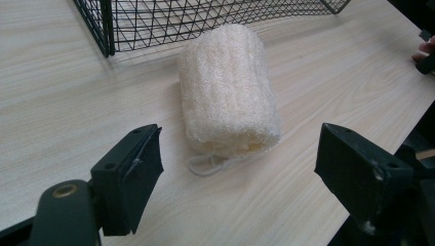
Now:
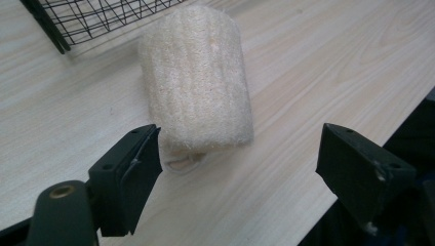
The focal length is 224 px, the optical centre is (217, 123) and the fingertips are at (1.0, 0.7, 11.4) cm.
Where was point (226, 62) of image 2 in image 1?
[258, 70]
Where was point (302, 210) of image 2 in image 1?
[317, 224]
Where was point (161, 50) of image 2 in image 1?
[207, 54]
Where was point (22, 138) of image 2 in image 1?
[54, 124]
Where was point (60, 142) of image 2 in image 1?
[89, 133]
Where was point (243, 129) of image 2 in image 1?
[275, 123]
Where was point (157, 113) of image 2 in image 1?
[200, 102]
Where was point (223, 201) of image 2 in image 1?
[242, 207]
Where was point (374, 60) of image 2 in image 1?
[363, 102]
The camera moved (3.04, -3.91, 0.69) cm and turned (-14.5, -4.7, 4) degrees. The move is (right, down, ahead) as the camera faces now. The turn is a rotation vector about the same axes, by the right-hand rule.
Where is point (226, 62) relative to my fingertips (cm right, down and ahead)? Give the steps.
Same point in image 1: (258, 70)
Lens distortion: small
Corrected for the turn = (258, 70) rotated by (14.5, 4.7, -4) degrees = (276, -1)
Shift in y = -1 − 62 = -63 px
Pixels from centre = -1 − 123 = -124 px
Depth = (focal length × move down − pixels from centre × move ahead) ÷ shift = (224 × (-3.91) − (-124) × 0.69) ÷ (-63) = (-875.84 − (-85.56)) ÷ (-63) = -790.28 ÷ (-63) = 12.5 cm
Right of the camera = (x − centre x) × depth ÷ focal length = (226 − 217) × 12.5 ÷ 224 = 0.5 cm
Down from the camera = (y − centre y) × depth ÷ focal length = (62 − 123) × 12.5 ÷ 224 = -3.4 cm
From the fingertips = (right, down, depth) − fingertips = (0.5, -3.4, 12.5) − (1.0, 0.7, 11.4) = (-0.5, -4.1, 1.1) cm
Between the fingers? no
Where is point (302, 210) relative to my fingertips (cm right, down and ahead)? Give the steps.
Same point in image 1: (317, 224)
Lens distortion: small
Corrected for the turn = (317, 224) rotated by (14.5, 4.7, -4) degrees = (336, 157)
Shift in y = 157 − 210 = -53 px
Pixels from centre = 157 − 123 = 34 px
Depth = (focal length × move down − pixels from centre × move ahead) ÷ shift = (224 × (-3.91) − 34 × 0.69) ÷ (-53) = (-875.84 − 23.46) ÷ (-53) = -899.3 ÷ (-53) = 17.0 cm
Right of the camera = (x − centre x) × depth ÷ focal length = (302 − 217) × 17.0 ÷ 224 = 6.5 cm
Down from the camera = (y − centre y) × depth ÷ focal length = (210 − 123) × 17.0 ÷ 224 = 6.6 cm
From the fingertips = (right, down, depth) − fingertips = (6.5, 6.6, 17.0) − (1.0, 0.7, 11.4) = (5.5, 5.9, 5.6) cm
Between the fingers? no
